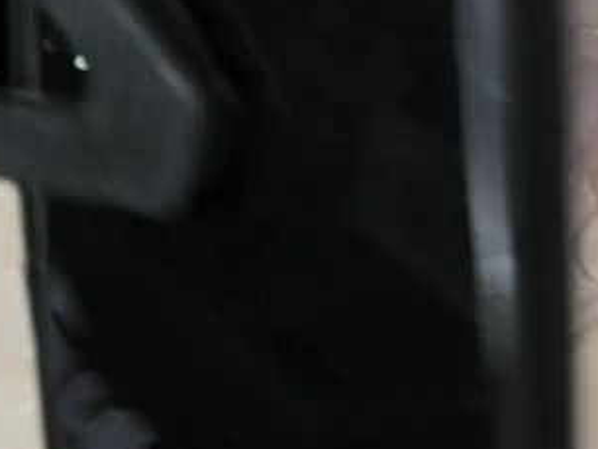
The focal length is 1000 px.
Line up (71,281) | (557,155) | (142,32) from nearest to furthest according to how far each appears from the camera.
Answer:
(557,155) → (142,32) → (71,281)

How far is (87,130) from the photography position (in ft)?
0.349

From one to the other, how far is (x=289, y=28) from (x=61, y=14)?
0.088 feet

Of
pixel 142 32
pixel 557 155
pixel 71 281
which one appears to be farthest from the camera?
pixel 71 281

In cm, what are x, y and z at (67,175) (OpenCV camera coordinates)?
(-2.6, -0.5, 11.0)

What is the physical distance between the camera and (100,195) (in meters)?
0.107

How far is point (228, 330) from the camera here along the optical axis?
0.106m

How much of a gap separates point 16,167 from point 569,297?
0.066 metres

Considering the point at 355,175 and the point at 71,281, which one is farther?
the point at 71,281

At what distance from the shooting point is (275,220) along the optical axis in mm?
99

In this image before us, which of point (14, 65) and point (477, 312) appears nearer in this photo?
point (477, 312)

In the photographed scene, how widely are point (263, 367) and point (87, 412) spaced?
3.2 cm

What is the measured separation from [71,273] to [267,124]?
3.8cm

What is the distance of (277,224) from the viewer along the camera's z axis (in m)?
0.099

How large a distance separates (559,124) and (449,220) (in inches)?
0.49

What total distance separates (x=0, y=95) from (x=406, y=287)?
0.064m

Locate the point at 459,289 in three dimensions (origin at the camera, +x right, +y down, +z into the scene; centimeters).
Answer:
(1.4, 0.6, 8.5)

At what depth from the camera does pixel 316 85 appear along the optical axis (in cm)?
9.3

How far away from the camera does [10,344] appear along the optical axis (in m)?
0.330

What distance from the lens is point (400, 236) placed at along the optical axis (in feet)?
0.291

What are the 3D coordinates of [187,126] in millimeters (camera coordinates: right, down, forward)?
(-11, -10, 98)

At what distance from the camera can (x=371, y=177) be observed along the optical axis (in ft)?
0.296

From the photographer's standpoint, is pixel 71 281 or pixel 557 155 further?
pixel 71 281
